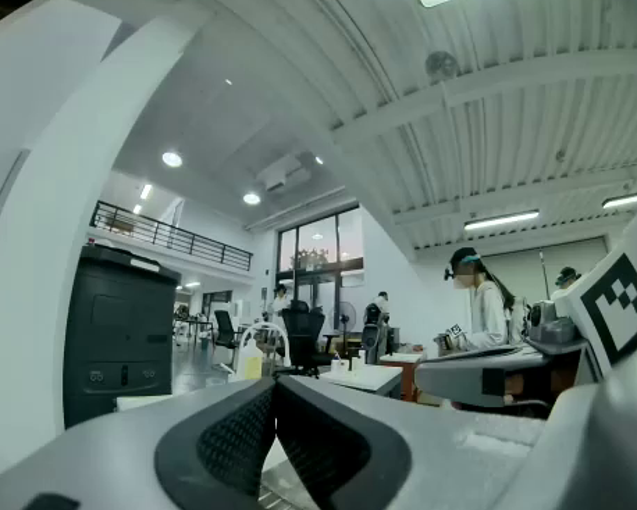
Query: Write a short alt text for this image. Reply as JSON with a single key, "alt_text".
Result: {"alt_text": "Fisheye view from a gripper of people working in a bright, white-walled workspace with tall windows and an upper level"}
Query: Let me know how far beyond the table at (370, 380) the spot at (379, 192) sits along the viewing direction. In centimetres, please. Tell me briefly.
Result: 159 cm.
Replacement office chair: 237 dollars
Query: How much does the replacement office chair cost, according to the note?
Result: The replacement office chair costs 237 dollars.
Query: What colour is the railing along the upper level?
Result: The railing is black.
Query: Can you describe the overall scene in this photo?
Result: This is a wide, fisheye-style view of a bright indoor workspace with white walls, a ribbed ceiling and an upper level behind a railing. Several people are at work around the room, which has tables and office chairs, with tall windows at the back. Dark gripper fingers are visible at the bottom of the view.
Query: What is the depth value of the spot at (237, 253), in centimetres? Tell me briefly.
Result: Roughly 692 cm from the viewpoint.
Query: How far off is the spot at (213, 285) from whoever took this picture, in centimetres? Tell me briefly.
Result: Around 602 cm.
